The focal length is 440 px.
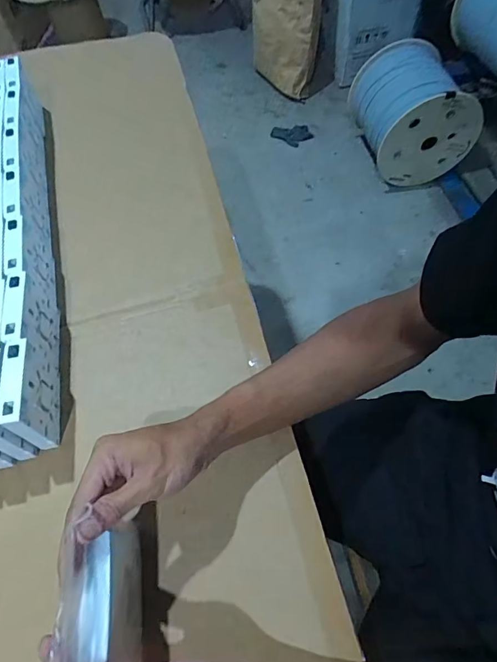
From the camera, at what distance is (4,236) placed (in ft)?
1.638

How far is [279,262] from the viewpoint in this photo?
4.797ft

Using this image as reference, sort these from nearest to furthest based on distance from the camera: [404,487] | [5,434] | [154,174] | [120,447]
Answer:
[120,447]
[5,434]
[404,487]
[154,174]

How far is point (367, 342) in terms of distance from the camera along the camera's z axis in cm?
44.2

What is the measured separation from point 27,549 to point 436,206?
158.2 cm

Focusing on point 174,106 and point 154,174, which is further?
point 174,106

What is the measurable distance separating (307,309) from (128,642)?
42.91 inches

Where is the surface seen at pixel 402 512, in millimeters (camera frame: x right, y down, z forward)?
(165, 194, 481)

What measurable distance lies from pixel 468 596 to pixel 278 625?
0.175m

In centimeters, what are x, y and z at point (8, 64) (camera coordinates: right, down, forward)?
(-35.8, -39.9, 65.2)

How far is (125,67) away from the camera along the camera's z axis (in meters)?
0.863

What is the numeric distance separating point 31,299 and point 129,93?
0.645m

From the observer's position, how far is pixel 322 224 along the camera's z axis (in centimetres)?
154.9

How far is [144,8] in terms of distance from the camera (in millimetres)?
2329

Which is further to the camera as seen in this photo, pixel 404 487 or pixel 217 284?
pixel 217 284

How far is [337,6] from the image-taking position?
177.4 cm

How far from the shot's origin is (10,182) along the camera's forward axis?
0.541 m

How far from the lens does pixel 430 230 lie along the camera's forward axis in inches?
59.21

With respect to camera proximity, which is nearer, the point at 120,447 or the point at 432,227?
the point at 120,447

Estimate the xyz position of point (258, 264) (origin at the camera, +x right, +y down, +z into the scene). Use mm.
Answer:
(34, -219, 1455)

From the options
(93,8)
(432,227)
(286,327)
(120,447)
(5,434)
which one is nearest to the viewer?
(120,447)

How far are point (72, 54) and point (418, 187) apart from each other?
1221 mm

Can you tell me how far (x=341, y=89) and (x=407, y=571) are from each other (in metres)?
1.920
